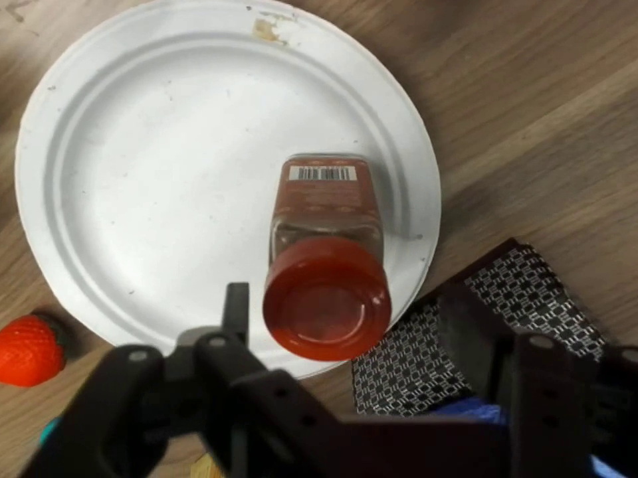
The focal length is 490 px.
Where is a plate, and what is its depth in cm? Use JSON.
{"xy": [206, 87], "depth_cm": 23.7}
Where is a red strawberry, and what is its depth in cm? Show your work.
Pixel: (23, 362)
Edge pixels: (16, 385), (39, 316)
Apparent size = √((39 - 16)² + (385 - 316)²) = 73 px
Physical size ≈ 4.2 cm
Depth = focal length × physical size / apparent size = 490 × 4.2 / 73 = 28.2 cm
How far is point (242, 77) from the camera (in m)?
0.23
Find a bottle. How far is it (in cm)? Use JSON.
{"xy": [327, 299], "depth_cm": 16.9}
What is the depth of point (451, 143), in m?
0.24
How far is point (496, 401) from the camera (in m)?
0.13
